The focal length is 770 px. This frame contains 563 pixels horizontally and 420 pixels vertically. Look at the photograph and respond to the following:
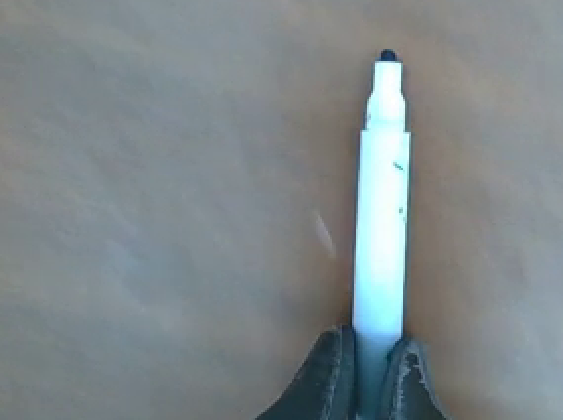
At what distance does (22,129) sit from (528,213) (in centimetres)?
9.7

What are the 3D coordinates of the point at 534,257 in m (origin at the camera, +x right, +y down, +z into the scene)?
(0.049, 0.009, 0.145)

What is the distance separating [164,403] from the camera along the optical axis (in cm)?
16.0

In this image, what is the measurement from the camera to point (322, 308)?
0.501ft

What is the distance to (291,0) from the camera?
144 millimetres

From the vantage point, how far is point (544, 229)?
0.472 ft

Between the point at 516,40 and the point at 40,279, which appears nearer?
the point at 516,40

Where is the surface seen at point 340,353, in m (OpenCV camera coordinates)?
(0.010, 0.024, 0.129)

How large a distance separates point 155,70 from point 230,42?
0.015m

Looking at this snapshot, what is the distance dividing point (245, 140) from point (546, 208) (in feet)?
0.193

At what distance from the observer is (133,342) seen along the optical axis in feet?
0.522

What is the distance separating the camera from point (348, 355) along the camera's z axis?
129 millimetres

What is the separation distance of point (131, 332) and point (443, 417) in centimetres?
7.8

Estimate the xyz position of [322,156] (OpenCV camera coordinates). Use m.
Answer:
(0.008, -0.010, 0.148)

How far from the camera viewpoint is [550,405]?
14.9 centimetres

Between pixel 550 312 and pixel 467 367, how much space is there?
2.0cm

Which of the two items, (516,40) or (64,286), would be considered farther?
(64,286)

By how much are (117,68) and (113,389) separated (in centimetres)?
6.4

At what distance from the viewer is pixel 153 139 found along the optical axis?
152 millimetres

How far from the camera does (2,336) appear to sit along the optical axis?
0.163m
